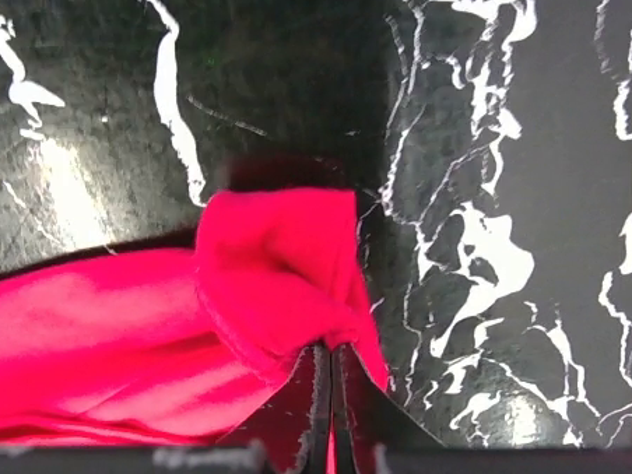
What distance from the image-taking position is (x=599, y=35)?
0.524 feet

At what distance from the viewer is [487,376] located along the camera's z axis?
0.667 ft

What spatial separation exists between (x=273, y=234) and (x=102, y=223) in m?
0.054

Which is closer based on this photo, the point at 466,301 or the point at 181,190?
the point at 181,190

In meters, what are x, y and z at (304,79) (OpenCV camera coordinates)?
(-0.003, -0.044, 0.158)

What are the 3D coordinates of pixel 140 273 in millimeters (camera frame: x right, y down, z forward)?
(-54, 11, 170)

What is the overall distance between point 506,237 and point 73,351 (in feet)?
0.479

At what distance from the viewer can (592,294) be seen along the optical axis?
0.193m

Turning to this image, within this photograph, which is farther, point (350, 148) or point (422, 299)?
point (422, 299)

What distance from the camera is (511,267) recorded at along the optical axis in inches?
7.33

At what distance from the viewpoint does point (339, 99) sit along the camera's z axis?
0.161 m

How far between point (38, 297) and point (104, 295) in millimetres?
20

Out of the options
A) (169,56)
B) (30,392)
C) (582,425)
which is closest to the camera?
(169,56)

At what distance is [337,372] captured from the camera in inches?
4.58

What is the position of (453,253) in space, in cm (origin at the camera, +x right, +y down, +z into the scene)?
(4.6, 0.6, 18.3)

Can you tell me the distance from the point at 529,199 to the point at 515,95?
34mm

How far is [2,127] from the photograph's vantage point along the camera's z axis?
15.7 cm

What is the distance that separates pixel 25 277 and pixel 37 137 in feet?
0.144

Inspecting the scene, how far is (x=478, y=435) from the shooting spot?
0.214 metres

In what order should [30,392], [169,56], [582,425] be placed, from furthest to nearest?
[582,425]
[30,392]
[169,56]

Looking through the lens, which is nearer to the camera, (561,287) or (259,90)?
(259,90)

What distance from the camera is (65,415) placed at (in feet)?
0.583

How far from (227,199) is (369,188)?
44 mm
